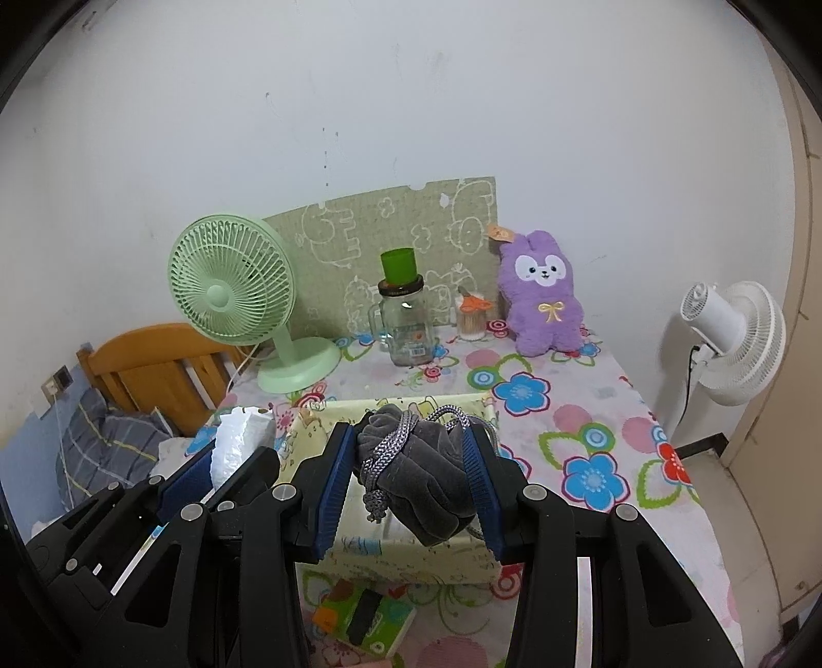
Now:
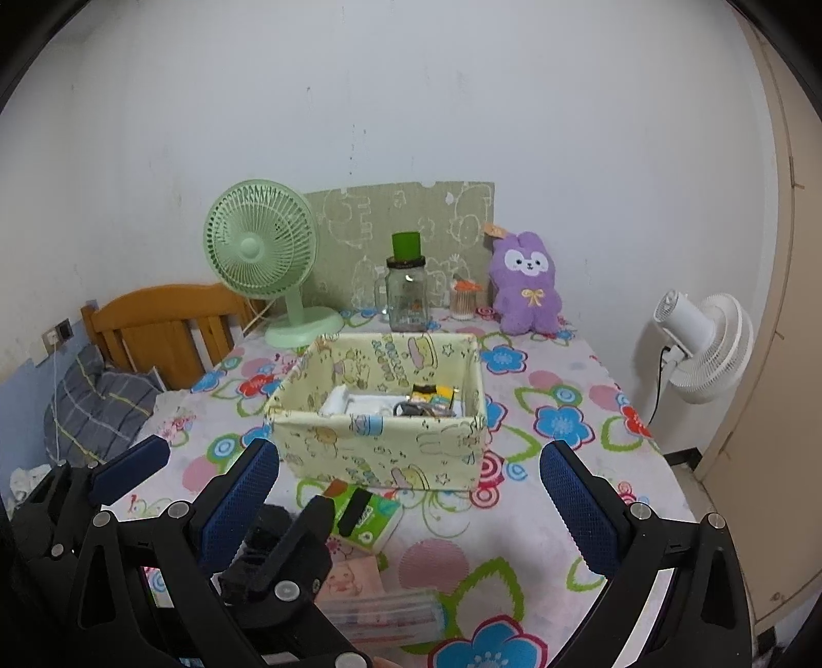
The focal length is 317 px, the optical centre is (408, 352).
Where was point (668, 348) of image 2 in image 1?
[697, 348]
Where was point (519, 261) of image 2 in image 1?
[532, 269]
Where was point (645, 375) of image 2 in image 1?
[671, 371]
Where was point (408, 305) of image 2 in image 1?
[408, 336]
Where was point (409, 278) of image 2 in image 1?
[406, 305]
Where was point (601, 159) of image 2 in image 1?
[612, 138]
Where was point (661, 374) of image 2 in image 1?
[691, 375]
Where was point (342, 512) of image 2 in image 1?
[351, 618]
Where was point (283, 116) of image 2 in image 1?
[244, 130]
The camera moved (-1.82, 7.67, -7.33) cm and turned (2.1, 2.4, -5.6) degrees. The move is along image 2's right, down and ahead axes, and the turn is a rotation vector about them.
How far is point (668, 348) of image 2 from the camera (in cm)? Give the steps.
Match in image 1: (697, 348)
Lens distortion: too large to triangulate
Estimated depth ≈ 56.3 cm
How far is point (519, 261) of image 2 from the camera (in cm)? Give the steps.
Match in image 1: (532, 269)
Lens distortion: too large to triangulate
Estimated depth ≈ 57.1 cm
